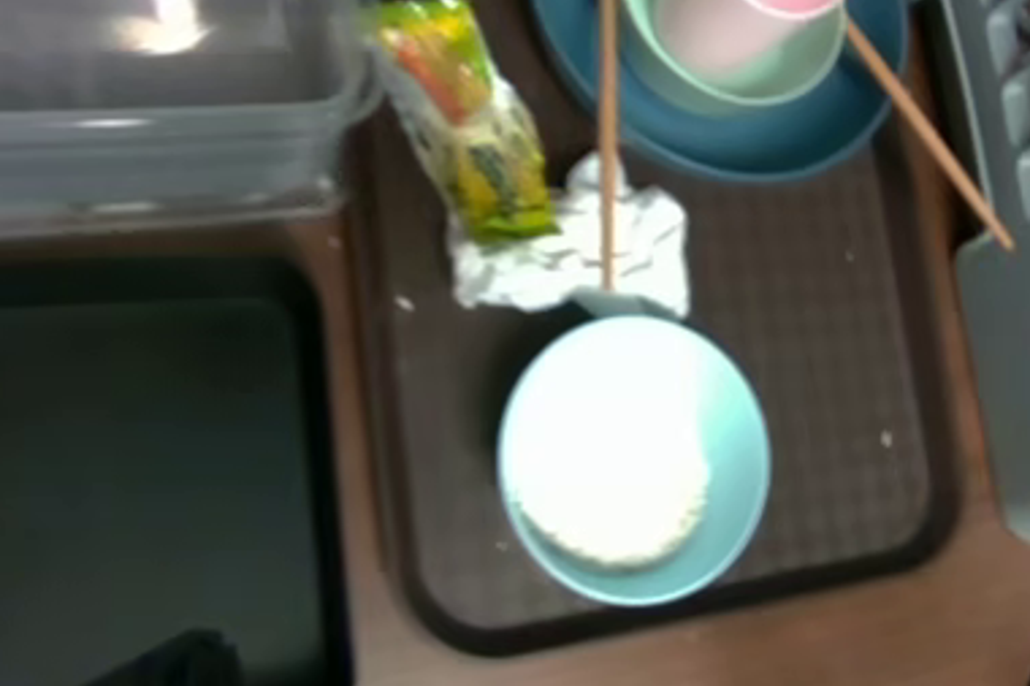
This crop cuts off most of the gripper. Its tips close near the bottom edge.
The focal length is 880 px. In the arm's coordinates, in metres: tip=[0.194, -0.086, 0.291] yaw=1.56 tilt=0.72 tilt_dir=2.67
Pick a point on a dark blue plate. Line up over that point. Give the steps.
Dark blue plate: at (779, 145)
Going straight down, the gripper lands at: (372, 560)
Gap right in the picture ≈ 0.180 m
Gap up in the picture ≈ 0.203 m
Picture right, in the arm's axes = (cos(yaw), sin(yaw)) = (cos(1.56), sin(1.56)) = (0.011, 1.000)
Picture up, in the arm's axes = (-sin(yaw), cos(yaw)) = (-1.000, 0.011)
Move = gap right × picture right + gap up × picture up = 0.180 × (0.011, 1.000) + 0.203 × (-1.000, 0.011) = (-0.201, 0.182) m
Goal = tip + move = (0.194, -0.086) + (-0.201, 0.182) = (-0.007, 0.096) m
Length of the move = √((-0.201)² + 0.182²) = 0.271 m
Lined up to begin with (within 0.02 m)? 0.271 ≥ 0.02, so no
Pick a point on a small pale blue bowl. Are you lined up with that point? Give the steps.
Small pale blue bowl: at (627, 351)
Going straight down, the gripper lands at: (372, 560)
Gap right in the picture ≈ 0.101 m
Gap up in the picture ≈ 0.092 m
Picture right, in the arm's axes = (cos(yaw), sin(yaw)) = (cos(1.56), sin(1.56)) = (0.011, 1.000)
Picture up, in the arm's axes = (-sin(yaw), cos(yaw)) = (-1.000, 0.011)
Move = gap right × picture right + gap up × picture up = 0.101 × (0.011, 1.000) + 0.092 × (-1.000, 0.011) = (-0.091, 0.102) m
Goal = tip + move = (0.194, -0.086) + (-0.091, 0.102) = (0.103, 0.016) m
Length of the move = √((-0.091)² + 0.102²) = 0.137 m
Lined up (within 0.02 m)? 0.137 ≥ 0.02, so no
